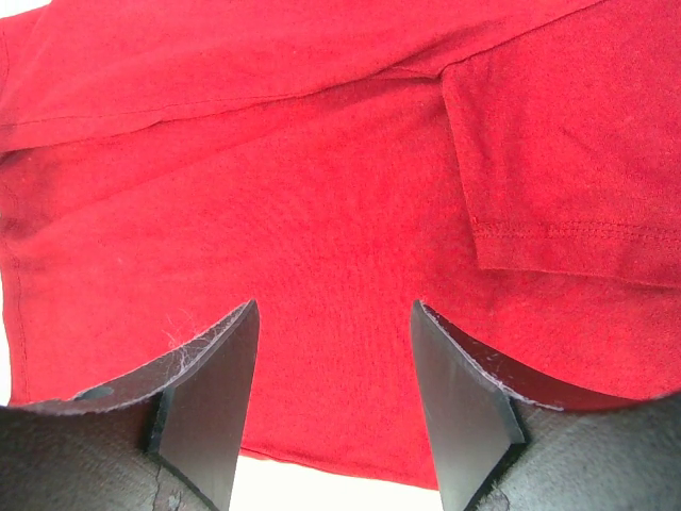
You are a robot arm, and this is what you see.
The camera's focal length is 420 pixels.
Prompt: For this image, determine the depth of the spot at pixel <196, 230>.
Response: About 0.284 meters.

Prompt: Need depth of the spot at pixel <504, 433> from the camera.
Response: About 0.066 meters from the camera.

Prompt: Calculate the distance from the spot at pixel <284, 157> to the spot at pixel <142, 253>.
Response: Roughly 0.137 meters in a straight line.

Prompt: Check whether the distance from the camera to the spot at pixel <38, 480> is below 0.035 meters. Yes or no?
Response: No.

